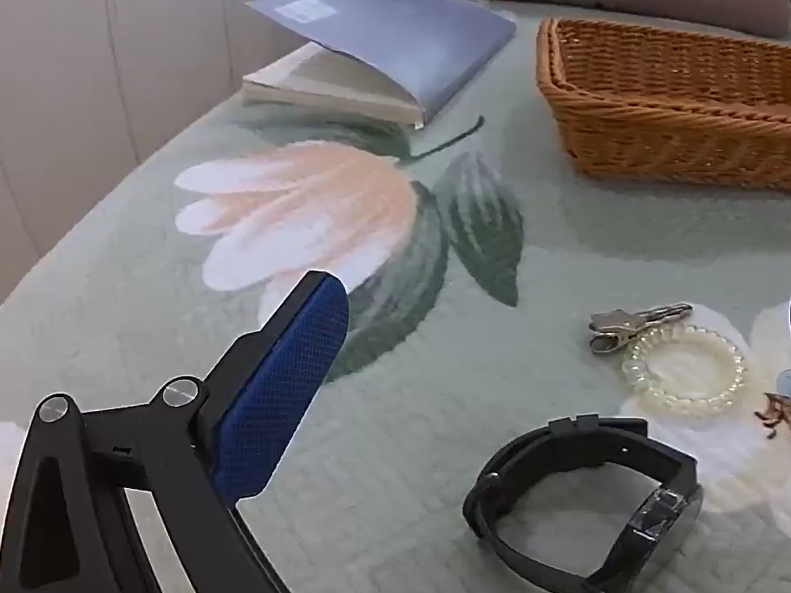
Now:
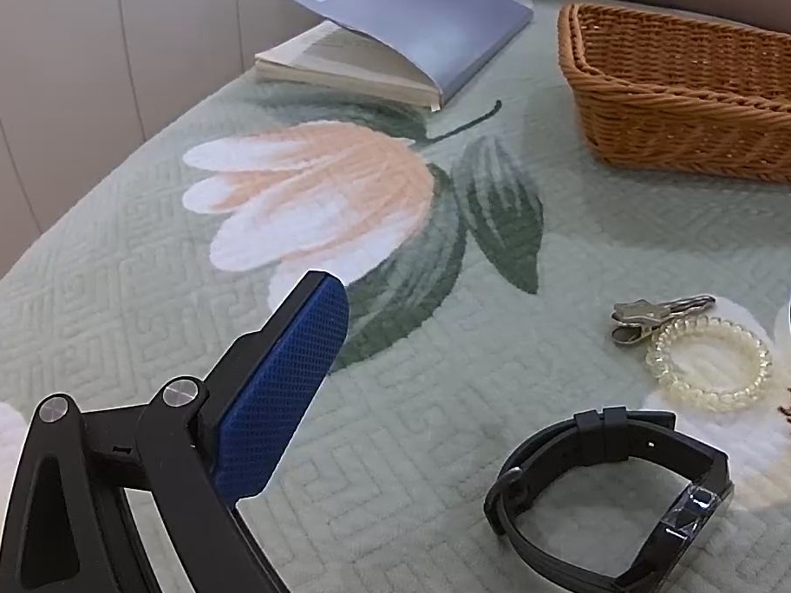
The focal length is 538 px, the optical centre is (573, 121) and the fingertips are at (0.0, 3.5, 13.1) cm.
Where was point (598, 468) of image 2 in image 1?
[576, 473]
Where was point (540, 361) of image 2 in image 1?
[520, 372]
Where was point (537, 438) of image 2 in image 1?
[513, 445]
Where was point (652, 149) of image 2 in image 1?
[630, 160]
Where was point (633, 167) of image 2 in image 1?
[612, 178]
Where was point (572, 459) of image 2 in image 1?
[549, 465]
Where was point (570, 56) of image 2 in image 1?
[546, 72]
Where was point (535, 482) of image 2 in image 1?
[513, 487]
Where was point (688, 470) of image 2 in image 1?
[660, 474]
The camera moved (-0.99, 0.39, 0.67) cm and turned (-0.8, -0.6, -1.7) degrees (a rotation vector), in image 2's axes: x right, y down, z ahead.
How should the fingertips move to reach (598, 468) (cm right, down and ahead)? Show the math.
In image 1: (576, 473)
Lens distortion: too large to triangulate
Depth by eye ≈ 15.6 cm
Right of the camera ≈ 0.9 cm
Down from the camera ≈ 11.9 cm
From the fingertips = (right, down, depth) - fingertips = (0.9, 11.9, 15.6) - (0.0, 3.5, 13.1) = (0.9, 8.4, 2.5) cm
Between the fingers? no
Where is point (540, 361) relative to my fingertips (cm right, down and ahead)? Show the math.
In image 1: (520, 372)
Lens distortion: too large to triangulate
Depth by eye ≈ 19.7 cm
Right of the camera ≈ -1.3 cm
Down from the camera ≈ 9.5 cm
From the fingertips = (right, down, depth) - fingertips = (-1.3, 9.5, 19.7) - (0.0, 3.5, 13.1) = (-1.3, 6.0, 6.6) cm
Between the fingers? no
